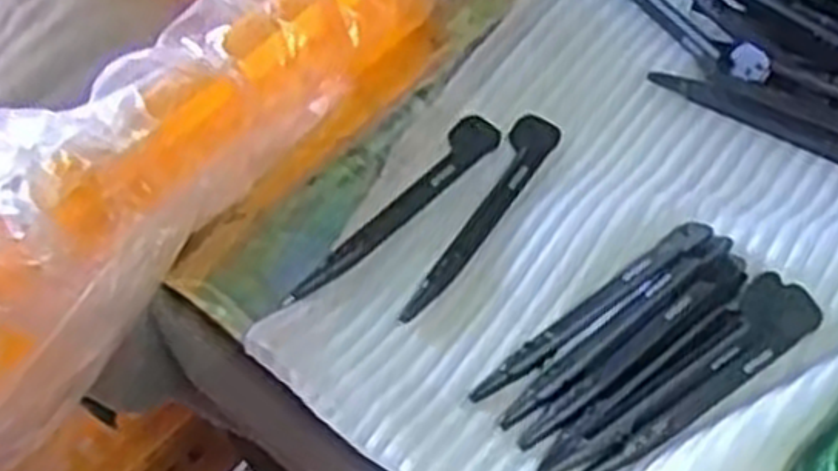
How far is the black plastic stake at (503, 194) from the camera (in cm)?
41.8
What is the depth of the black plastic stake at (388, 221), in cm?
41.9
